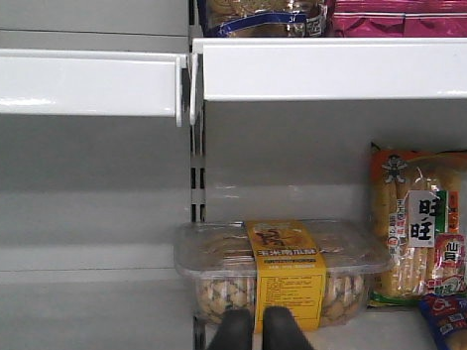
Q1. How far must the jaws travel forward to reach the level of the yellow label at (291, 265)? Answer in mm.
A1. 358 mm

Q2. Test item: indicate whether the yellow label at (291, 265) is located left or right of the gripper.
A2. Right

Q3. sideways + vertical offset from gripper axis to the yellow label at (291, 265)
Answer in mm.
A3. Right: 41 mm / down: 155 mm

